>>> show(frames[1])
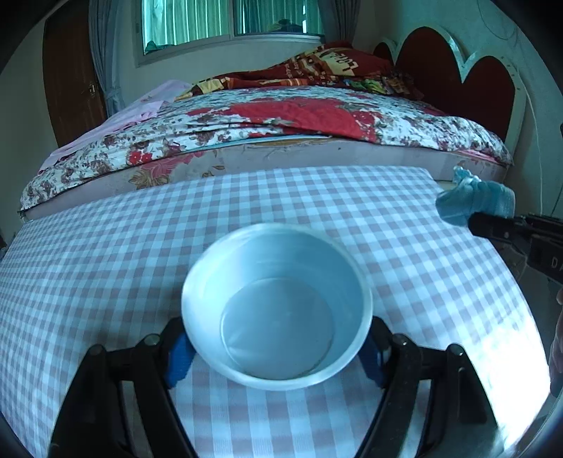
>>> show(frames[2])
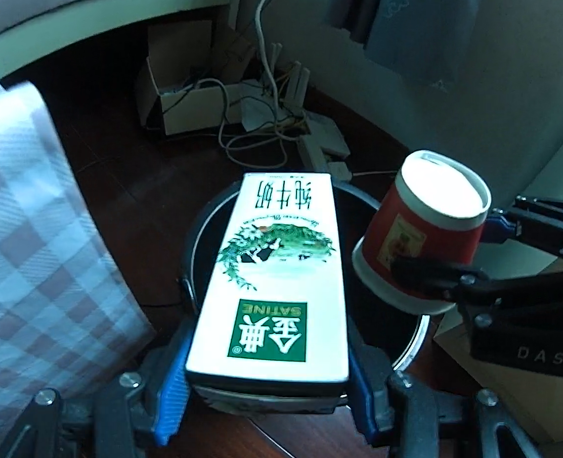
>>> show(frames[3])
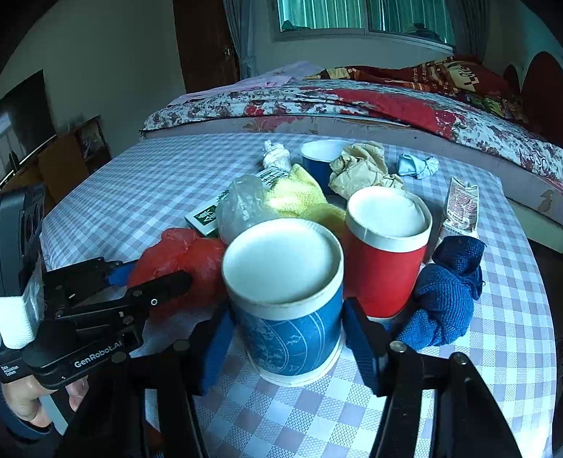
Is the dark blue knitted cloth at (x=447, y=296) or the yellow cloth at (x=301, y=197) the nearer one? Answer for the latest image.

dark blue knitted cloth

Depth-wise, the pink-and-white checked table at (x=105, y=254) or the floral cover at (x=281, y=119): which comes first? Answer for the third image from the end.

pink-and-white checked table

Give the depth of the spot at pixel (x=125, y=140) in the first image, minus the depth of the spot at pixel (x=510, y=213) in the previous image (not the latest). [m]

0.206

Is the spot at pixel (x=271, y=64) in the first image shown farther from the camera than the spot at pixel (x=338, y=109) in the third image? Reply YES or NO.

YES

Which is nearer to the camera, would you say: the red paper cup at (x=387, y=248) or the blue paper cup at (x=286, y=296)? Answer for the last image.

blue paper cup

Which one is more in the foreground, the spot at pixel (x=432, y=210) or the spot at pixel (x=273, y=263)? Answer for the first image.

spot at pixel (x=273, y=263)

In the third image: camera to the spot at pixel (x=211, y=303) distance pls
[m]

0.167

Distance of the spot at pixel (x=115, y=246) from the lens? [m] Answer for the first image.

0.243

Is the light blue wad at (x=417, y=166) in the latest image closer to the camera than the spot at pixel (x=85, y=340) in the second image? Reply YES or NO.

NO

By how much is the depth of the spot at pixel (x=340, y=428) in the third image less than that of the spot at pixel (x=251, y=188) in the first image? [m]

0.229

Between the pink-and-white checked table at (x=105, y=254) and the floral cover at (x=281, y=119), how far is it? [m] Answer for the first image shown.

0.381

